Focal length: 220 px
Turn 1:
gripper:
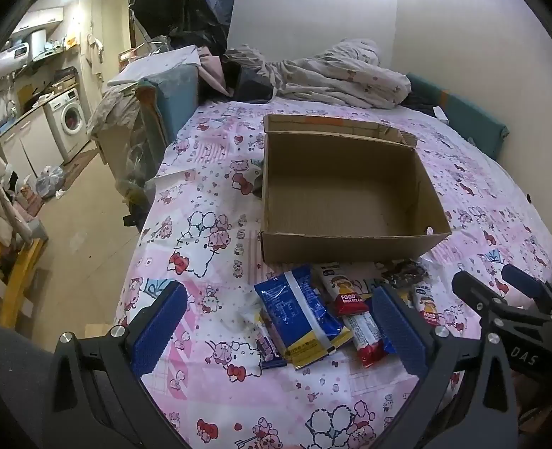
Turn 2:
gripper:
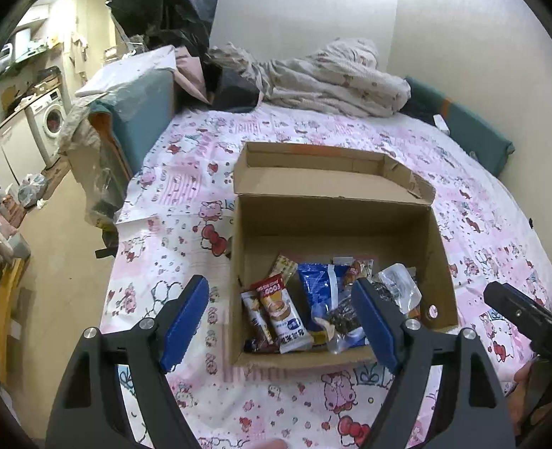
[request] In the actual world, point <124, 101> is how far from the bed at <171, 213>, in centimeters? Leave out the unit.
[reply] 27.3
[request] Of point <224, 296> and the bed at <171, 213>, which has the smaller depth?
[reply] point <224, 296>
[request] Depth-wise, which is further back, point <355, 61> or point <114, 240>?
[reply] point <355, 61>
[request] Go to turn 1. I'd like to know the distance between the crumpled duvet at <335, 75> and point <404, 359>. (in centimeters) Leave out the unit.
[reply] 117.6
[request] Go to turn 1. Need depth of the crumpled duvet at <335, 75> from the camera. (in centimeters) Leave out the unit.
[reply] 88.9
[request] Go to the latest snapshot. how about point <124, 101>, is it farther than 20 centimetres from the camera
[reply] Yes.
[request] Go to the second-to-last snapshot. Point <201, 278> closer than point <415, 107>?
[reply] Yes.
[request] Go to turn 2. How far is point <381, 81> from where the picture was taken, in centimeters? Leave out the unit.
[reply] 74.6
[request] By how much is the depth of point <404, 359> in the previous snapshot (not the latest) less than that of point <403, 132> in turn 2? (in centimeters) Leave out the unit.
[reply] 73.7
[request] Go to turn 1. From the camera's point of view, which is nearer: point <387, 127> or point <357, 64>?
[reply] point <387, 127>
